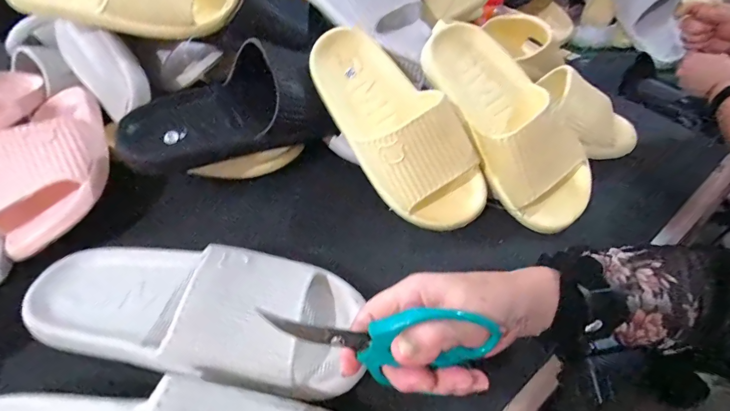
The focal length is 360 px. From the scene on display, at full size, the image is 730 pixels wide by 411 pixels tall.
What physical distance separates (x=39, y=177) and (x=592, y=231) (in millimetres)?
718

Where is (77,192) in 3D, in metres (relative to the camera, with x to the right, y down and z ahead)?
(-0.282, -0.013, 0.355)

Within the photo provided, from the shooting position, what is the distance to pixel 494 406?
0.901 ft

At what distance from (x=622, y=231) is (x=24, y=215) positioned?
2.473 ft

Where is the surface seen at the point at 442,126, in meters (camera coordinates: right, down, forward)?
(0.075, -0.076, 0.349)

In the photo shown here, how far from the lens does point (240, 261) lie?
0.295 meters

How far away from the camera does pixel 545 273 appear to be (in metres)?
0.277

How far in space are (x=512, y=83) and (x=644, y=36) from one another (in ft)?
2.524

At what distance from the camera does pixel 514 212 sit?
15.39 inches

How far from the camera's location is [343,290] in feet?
1.038

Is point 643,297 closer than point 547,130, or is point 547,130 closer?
point 643,297

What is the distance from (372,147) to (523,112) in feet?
0.578

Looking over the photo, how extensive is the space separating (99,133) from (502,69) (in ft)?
1.526

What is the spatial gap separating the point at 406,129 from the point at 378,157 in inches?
1.58

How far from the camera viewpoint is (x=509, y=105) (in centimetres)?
40.7

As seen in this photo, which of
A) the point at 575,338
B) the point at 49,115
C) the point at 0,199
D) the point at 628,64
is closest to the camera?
the point at 575,338

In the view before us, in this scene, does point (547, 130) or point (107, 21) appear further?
point (107, 21)

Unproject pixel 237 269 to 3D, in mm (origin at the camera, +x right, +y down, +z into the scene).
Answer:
(-100, 51, 286)

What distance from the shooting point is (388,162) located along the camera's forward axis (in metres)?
0.359

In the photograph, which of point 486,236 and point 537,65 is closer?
point 486,236

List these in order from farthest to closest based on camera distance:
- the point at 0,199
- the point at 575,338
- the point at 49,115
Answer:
the point at 49,115 > the point at 0,199 > the point at 575,338

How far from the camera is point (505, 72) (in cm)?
41.1

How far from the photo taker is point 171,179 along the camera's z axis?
1.242ft
